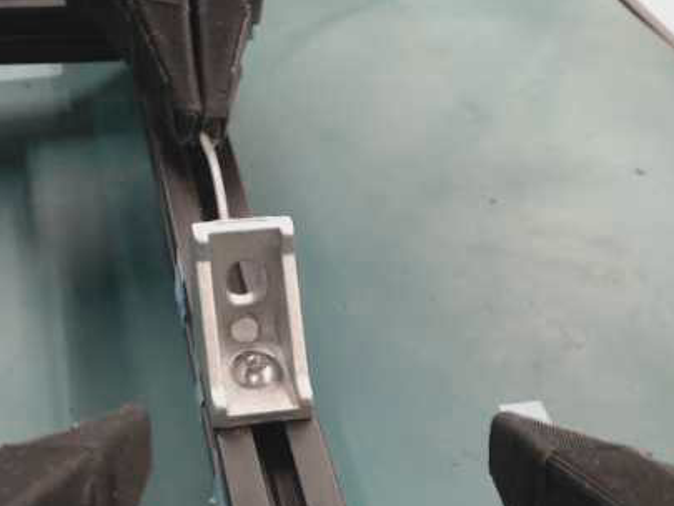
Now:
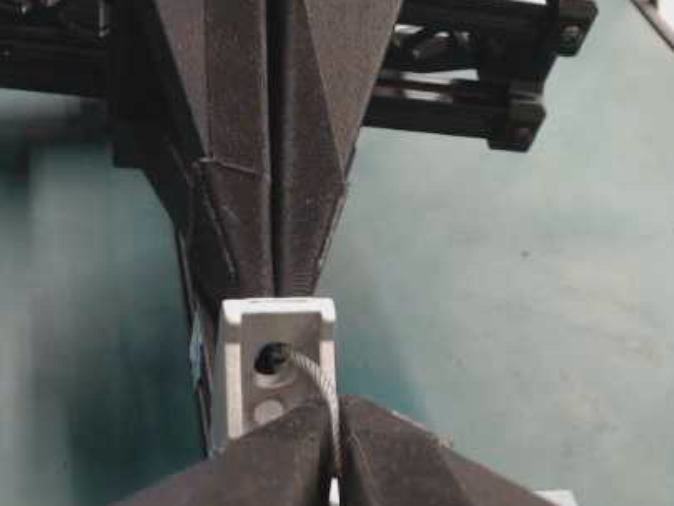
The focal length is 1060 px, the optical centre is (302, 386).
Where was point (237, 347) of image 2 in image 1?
[207, 264]
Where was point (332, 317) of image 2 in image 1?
[290, 231]
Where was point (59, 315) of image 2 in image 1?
[60, 283]
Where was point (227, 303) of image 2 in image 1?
[195, 227]
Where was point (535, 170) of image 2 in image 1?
[499, 128]
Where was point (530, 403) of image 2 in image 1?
[501, 330]
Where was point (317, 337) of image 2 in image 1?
[279, 251]
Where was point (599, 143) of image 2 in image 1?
[562, 100]
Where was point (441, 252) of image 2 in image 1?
[414, 205]
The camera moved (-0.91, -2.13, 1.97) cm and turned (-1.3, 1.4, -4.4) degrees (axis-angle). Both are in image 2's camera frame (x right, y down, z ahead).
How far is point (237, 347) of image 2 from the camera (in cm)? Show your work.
Same point in image 1: (207, 264)
Lens distortion: small
Corrected for the turn = (207, 264) rotated by (1.3, -1.4, 4.4) degrees = (191, 231)
Parallax in y = 231 - 347 = -116 px
Pixels from centre = 231 - 386 = -155 px
Depth = (focal length * move down - pixels from centre * move ahead) / parallax = (1060 * (-2.13) - (-155) * 1.97) / (-116) = (-2257.8 - (-305.35)) / (-116) = -1952.45 / (-116) = 16.8 cm
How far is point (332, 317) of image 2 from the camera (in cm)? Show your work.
Same point in image 1: (290, 231)
Lens distortion: small
Corrected for the turn = (290, 231) rotated by (1.3, -1.4, 4.4) degrees = (277, 205)
Parallax in y = 205 - 317 = -112 px
Pixels from centre = 205 - 386 = -181 px
Depth = (focal length * move down - pixels from centre * move ahead) / parallax = (1060 * (-2.13) - (-181) * 1.97) / (-112) = (-2257.8 - (-356.57)) / (-112) = -1901.23 / (-112) = 17.0 cm
